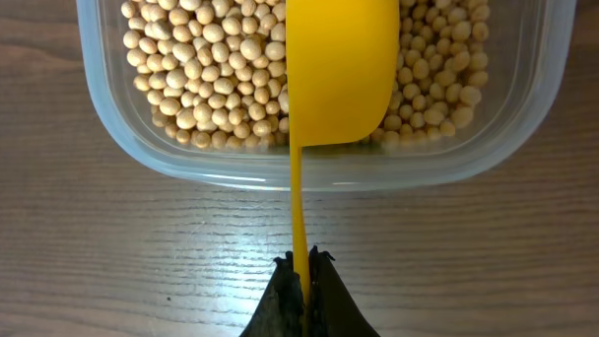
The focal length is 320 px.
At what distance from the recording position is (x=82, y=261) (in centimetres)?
21.0

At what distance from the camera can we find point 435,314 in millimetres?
193

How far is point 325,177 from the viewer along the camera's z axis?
4.53 inches

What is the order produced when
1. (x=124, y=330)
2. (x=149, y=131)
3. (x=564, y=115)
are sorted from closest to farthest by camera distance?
(x=149, y=131)
(x=564, y=115)
(x=124, y=330)

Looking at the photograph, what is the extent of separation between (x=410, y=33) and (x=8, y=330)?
0.321 meters

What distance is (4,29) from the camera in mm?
189

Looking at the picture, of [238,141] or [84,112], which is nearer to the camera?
[238,141]

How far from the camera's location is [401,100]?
130 mm

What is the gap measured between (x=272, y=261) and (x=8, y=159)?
18.4cm

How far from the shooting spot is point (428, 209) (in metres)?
0.183

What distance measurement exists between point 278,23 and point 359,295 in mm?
159

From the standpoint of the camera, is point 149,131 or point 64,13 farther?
point 64,13

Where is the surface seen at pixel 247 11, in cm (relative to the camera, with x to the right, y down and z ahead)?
(-1.9, -5.9, 11.9)

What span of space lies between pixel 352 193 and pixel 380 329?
0.089 metres

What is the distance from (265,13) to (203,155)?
59mm

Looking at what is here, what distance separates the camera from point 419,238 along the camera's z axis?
18.6 cm

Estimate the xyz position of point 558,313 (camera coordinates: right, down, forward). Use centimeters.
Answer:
(15.0, 8.4, 18.6)

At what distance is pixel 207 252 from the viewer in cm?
20.1

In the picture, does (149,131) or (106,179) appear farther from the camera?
(106,179)

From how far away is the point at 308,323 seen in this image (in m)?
0.065

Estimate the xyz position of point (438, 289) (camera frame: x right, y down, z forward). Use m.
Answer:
(0.083, 0.072, 0.190)

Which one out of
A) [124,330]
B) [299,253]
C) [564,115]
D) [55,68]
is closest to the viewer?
[299,253]

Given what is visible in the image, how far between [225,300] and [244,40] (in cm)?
16.0
